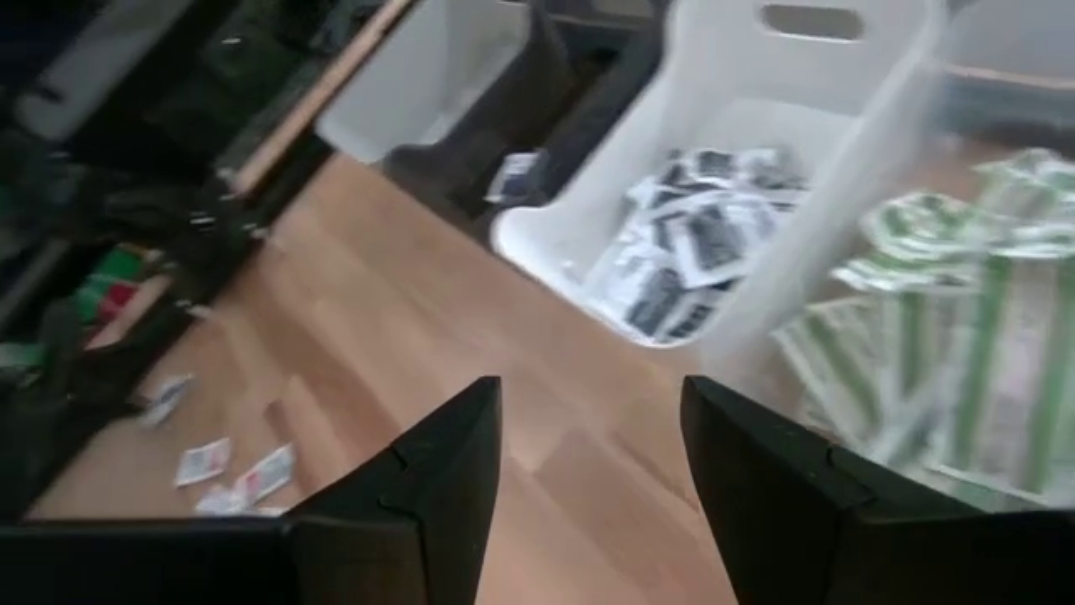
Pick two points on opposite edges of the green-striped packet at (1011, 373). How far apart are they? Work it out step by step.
Physical span: about 7.6 cm
Opposite edges: (994, 487), (1029, 263)
Apparent span = sqrt((1029 - 994)^2 + (487 - 263)^2) = 227 px
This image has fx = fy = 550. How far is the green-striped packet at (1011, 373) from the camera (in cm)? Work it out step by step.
Depth = focal length * physical span / apparent span = 550 * 7.6 / 227 = 18.4 cm
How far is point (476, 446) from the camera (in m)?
0.081
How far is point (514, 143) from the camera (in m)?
0.442
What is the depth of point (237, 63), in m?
3.199
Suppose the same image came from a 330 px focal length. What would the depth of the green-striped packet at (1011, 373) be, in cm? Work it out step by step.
Depth = focal length * physical span / apparent span = 330 * 7.6 / 227 = 11.0 cm
